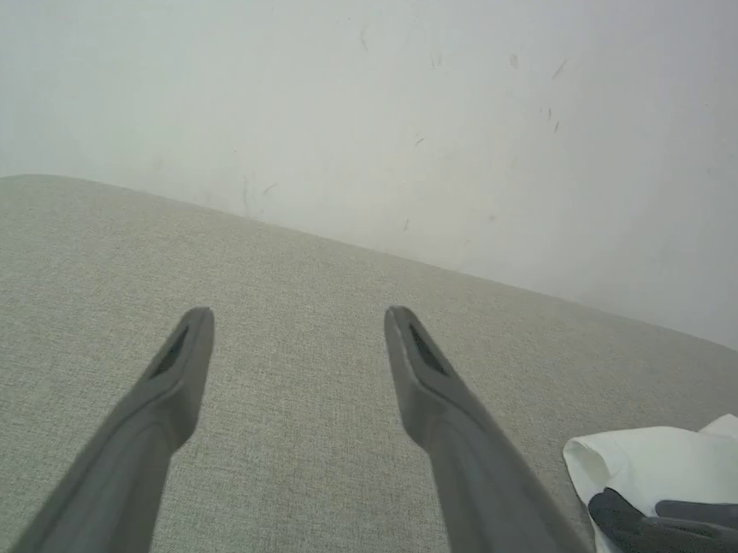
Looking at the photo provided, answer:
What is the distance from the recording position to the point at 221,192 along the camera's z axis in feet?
2.124

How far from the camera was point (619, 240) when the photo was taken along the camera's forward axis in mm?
732

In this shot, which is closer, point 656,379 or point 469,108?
point 656,379

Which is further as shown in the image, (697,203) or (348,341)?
(697,203)

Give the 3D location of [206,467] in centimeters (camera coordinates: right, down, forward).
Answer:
(-8.7, 10.3, 22.0)

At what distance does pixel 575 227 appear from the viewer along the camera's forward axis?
0.716 metres

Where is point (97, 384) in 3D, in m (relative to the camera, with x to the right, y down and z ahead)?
(-0.162, 0.065, 0.236)

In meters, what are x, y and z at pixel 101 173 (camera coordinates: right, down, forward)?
(-0.425, -0.163, 0.618)

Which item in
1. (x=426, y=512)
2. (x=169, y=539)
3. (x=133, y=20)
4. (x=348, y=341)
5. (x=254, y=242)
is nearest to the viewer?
(x=169, y=539)

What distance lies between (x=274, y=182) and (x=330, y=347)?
396 millimetres

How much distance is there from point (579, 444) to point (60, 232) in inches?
17.97

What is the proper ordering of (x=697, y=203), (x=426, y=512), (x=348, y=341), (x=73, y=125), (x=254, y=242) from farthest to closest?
(x=697, y=203) → (x=73, y=125) → (x=254, y=242) → (x=348, y=341) → (x=426, y=512)

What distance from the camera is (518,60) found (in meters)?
0.579

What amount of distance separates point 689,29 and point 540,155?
236 millimetres

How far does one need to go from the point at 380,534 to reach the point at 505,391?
159 millimetres

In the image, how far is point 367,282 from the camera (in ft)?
1.430

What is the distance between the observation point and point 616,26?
0.565 meters

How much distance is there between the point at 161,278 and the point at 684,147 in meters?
0.735

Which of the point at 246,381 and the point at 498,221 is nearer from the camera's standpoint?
the point at 246,381

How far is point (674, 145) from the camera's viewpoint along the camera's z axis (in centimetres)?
65.4

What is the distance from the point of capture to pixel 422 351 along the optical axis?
0.093 metres

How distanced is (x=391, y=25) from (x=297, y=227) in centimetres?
32.2

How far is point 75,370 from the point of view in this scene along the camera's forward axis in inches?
9.34
